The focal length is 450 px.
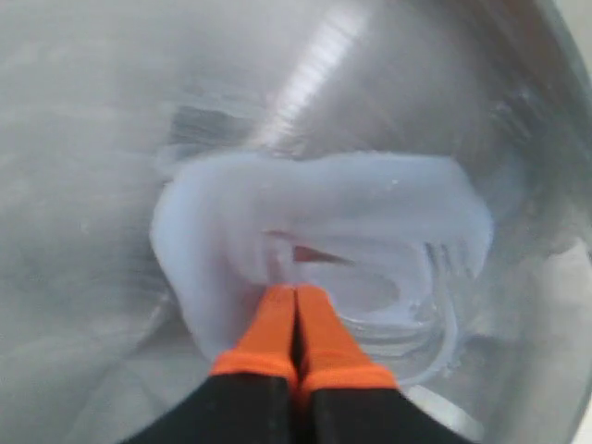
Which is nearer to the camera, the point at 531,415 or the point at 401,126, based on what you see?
the point at 401,126

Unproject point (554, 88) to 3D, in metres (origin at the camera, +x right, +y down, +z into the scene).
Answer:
(0.063, -0.027, 0.112)

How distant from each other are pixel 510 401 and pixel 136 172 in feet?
0.423

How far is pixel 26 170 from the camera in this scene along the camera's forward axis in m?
0.104

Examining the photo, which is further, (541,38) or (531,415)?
(531,415)

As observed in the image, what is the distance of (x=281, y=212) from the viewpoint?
0.380 ft

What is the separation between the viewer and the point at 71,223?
0.357 ft

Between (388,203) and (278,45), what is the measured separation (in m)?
0.049

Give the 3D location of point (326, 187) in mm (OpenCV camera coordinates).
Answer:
(8, -4, 116)

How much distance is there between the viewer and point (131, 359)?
4.73 inches

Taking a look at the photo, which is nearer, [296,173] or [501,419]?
[296,173]

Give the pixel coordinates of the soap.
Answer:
(319,208)

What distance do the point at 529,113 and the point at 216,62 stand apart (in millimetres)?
77

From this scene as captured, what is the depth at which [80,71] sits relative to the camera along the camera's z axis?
3.95 inches

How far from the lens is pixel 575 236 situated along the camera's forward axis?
0.125 meters

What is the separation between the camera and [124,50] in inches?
3.96

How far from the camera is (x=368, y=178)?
0.118 m

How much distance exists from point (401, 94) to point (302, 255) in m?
0.048
